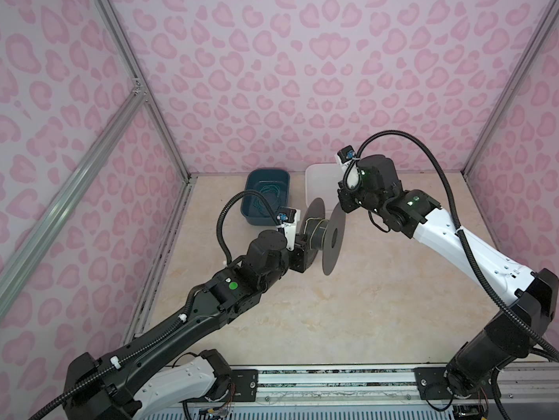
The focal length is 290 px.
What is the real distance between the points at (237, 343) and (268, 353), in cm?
9.3
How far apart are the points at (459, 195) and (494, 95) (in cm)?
38.0
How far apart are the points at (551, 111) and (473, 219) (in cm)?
41.6
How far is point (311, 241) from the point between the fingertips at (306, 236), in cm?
3.0
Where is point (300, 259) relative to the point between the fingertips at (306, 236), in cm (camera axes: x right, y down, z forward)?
-1.1, 3.7, -10.0
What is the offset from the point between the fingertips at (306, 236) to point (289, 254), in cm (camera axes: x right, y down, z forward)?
-3.5, 2.4, -10.9
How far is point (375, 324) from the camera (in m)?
0.853
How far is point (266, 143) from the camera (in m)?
1.154
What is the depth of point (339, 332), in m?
0.837
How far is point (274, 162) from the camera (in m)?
1.225
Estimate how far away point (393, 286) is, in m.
0.924
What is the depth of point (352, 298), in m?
0.899
